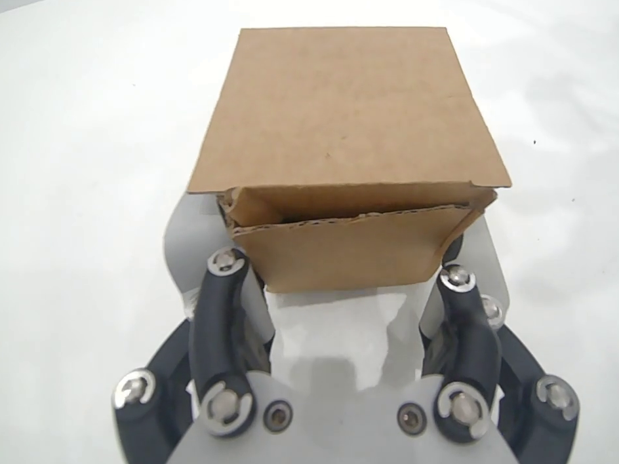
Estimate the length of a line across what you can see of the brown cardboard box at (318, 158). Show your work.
Physical span ≈ 8.4 cm
Endpoints: (198, 160), (499, 157)
Span in pixels = √((499 − 198)² + (160 − 157)²) = 301 px
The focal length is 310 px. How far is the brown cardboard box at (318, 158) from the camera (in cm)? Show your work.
Distance = focal length × physical span ÷ span in pixels = 310 × 8.4 ÷ 301 = 8.7 cm
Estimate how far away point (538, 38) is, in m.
0.260
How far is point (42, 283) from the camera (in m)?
0.152
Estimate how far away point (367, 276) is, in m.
0.129
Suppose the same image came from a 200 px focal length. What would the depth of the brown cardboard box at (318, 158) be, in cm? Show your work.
Distance = focal length × physical span ÷ span in pixels = 200 × 8.4 ÷ 301 = 5.6 cm
